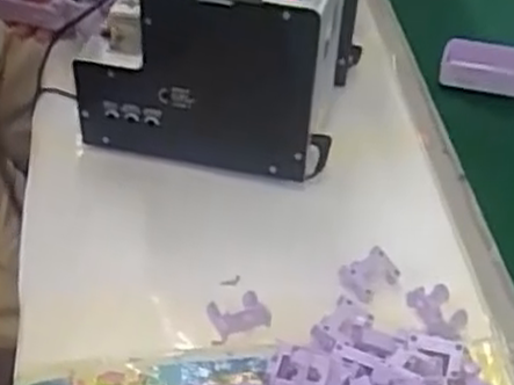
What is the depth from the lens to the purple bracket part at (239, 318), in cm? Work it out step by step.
Opposite edges: (211, 325), (267, 307)
True span parallel to the image plane ≈ 3.9 cm
Span in the image = √((267 − 211)² + (325 − 307)²) = 59 px
Focal length ≈ 840 px
Distance = focal length × true span / span in the image = 840 × 3.9 / 59 = 55.5 cm
